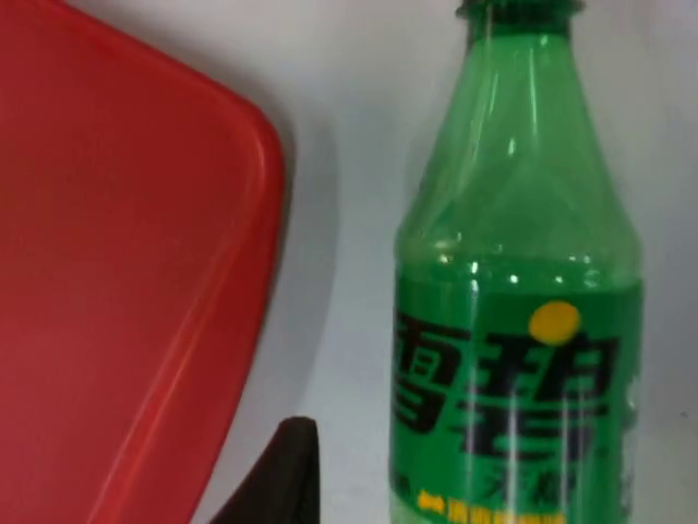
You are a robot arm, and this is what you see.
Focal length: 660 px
Q: Which is nearest the camera out of the point at (x=610, y=467) and the point at (x=169, y=313)?
A: point at (x=610, y=467)
Q: From the camera, how far is the point at (x=417, y=318), in cm? Number only.
A: 17.6
Q: the depth at the point at (x=291, y=336), in cm? Number only.
A: 23.1
